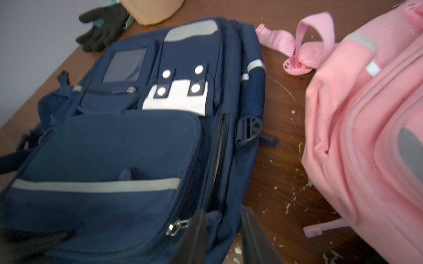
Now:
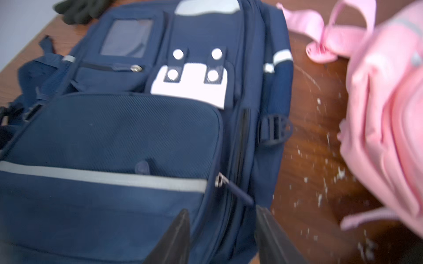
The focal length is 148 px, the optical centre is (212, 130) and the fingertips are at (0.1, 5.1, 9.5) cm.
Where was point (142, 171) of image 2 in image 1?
[124, 177]
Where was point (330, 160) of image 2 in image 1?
[301, 168]
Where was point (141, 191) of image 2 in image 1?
[122, 195]
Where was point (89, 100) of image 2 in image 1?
[89, 121]
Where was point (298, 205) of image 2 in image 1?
[266, 213]
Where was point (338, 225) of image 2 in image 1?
[303, 233]
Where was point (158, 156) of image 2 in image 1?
[142, 163]
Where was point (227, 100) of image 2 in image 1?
[208, 108]
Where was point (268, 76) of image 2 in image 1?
[245, 84]
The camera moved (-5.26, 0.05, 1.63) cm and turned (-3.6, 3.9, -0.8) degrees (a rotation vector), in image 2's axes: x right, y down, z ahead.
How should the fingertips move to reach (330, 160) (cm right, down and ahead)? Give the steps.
Match in image 1: (301, 168)
Lens distortion: small
Corrected for the turn = (301, 168) rotated by (3.6, -3.9, 0.8) degrees = (286, 158)
Disparity in x = 286 - 330 = -44 px
Pixels from centre = 286 - 212 = 74 px
Depth = (focal length * move right - pixels from centre * move ahead) / disparity = (148 * (-5.26) - 74 * 1.63) / (-44) = (-778.48 - 120.62) / (-44) = -899.1 / (-44) = 20.4 cm
Right of the camera ~ 16.3 cm
Down from the camera ~ 3.8 cm
From the fingertips = (right, down, depth) - fingertips = (16.3, 3.8, 20.4) - (0.1, 5.1, 9.5) = (16.2, -1.3, 10.9) cm
Is that point where the fingertips would close? no
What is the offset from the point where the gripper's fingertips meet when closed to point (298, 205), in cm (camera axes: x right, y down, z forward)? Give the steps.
Match in image 1: (266, 213)
Lens distortion: small
Corrected for the turn = (266, 213) rotated by (3.6, -3.9, 0.8) degrees = (252, 200)
Disparity in x = 252 - 298 = -46 px
Pixels from centre = 252 - 212 = 40 px
Depth = (focal length * move right - pixels from centre * move ahead) / disparity = (148 * (-5.26) - 40 * 1.63) / (-46) = (-778.48 - 65.2) / (-46) = -843.68 / (-46) = 18.3 cm
Right of the camera ~ 10.6 cm
Down from the camera ~ 8.6 cm
From the fingertips = (right, down, depth) - fingertips = (10.6, 8.6, 18.3) - (0.1, 5.1, 9.5) = (10.5, 3.5, 8.8) cm
Is that point where the fingertips would close? no
